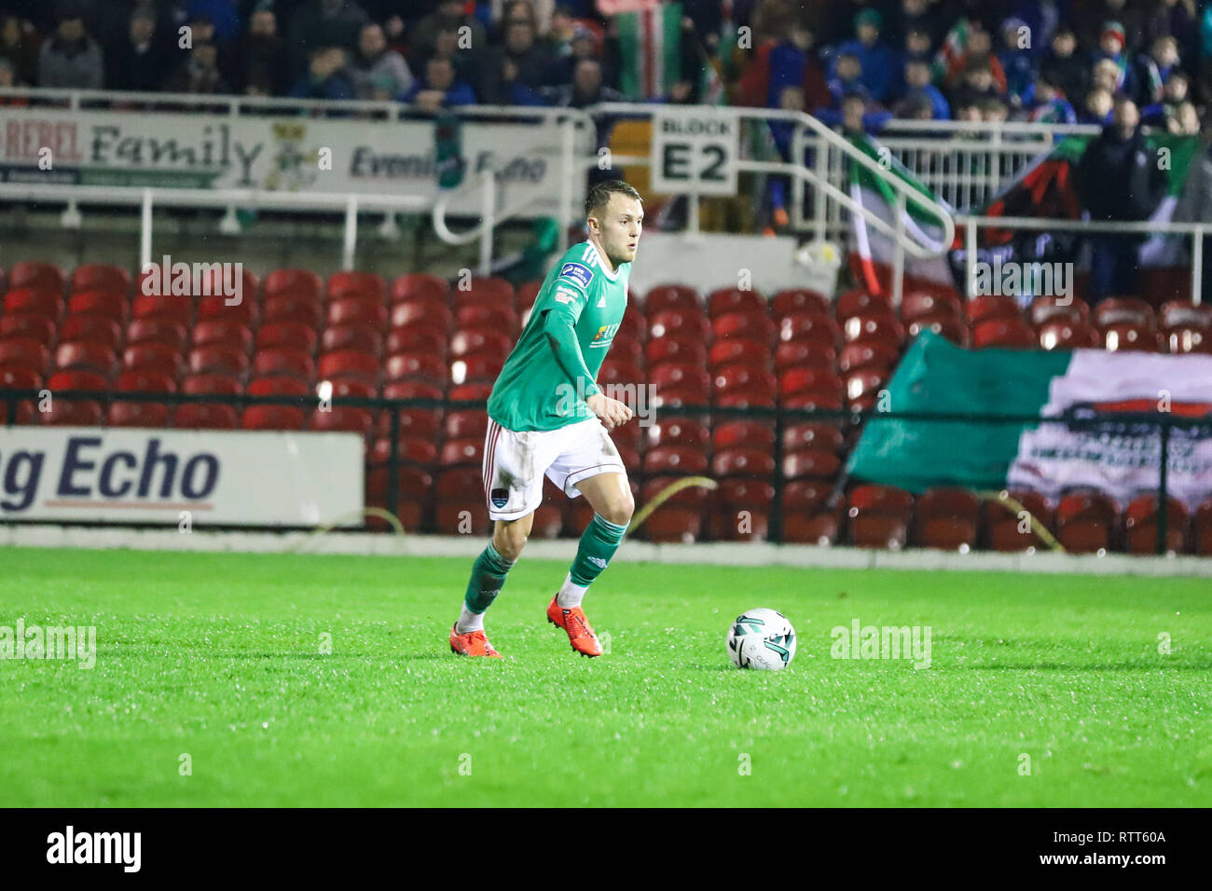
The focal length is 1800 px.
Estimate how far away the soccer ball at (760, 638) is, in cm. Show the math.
Edges: (725, 638), (796, 638)
Actual size ≈ 32.9 cm
Apparent size = 796 - 725 = 71 px
Depth = focal length * actual size / apparent size = 1800 * 32.9 / 71 = 834.1 cm
